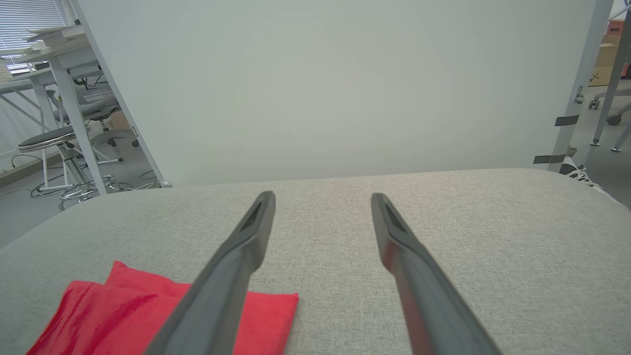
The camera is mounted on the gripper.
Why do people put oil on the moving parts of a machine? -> Oil reduces friction, so the parts move smoothly and wear out more slowly.
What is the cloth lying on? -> the grey table
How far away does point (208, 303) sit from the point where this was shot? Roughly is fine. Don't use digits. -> Six centimetres
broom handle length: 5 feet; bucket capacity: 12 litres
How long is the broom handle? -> 5 feet
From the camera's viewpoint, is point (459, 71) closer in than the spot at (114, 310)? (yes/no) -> No
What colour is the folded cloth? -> red
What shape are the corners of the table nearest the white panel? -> rounded
